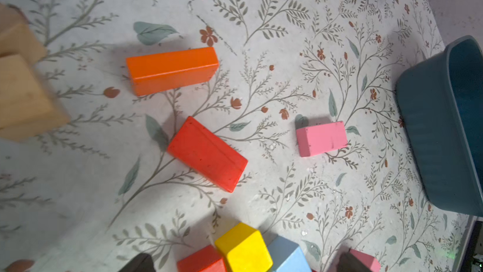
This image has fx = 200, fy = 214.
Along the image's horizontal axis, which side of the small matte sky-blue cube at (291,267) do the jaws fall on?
Left.
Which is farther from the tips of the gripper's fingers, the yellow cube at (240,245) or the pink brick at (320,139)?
The pink brick.
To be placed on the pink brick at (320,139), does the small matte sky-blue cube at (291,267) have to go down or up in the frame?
Up.
